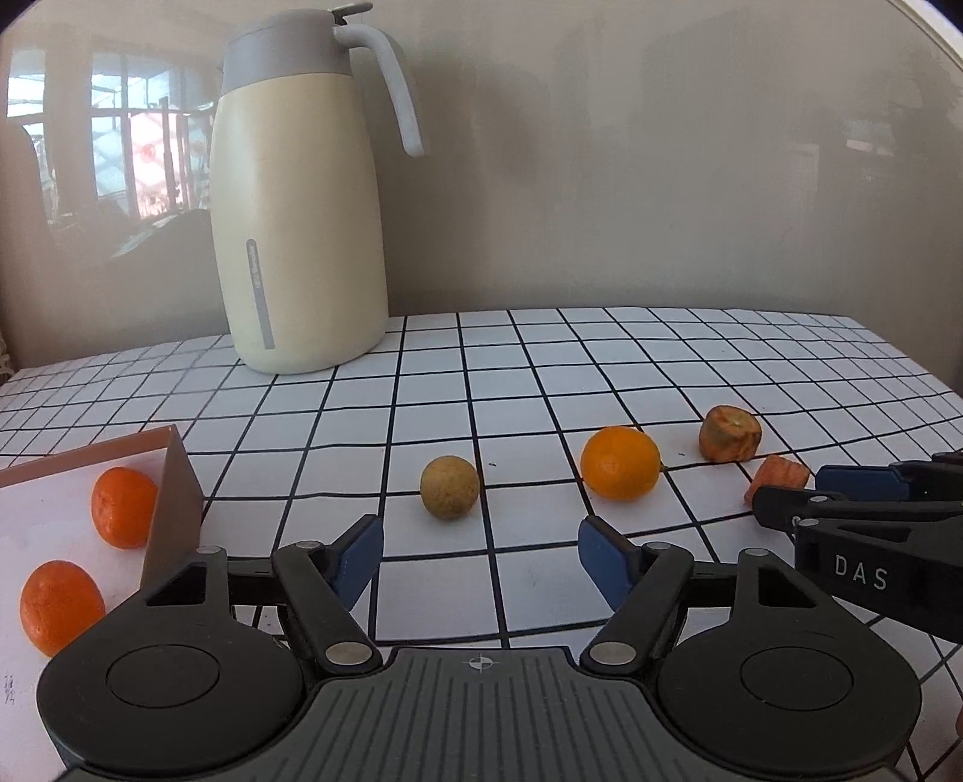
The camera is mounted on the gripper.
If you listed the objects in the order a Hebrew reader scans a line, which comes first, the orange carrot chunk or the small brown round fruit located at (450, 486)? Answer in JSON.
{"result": "the orange carrot chunk"}
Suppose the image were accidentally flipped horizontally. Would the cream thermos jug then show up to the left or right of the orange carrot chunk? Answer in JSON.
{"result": "right"}
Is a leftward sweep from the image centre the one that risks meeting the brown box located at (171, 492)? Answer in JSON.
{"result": "yes"}
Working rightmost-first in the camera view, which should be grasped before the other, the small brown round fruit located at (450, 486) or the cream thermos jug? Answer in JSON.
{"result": "the small brown round fruit"}
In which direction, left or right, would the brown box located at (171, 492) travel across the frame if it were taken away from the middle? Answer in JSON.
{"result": "left"}
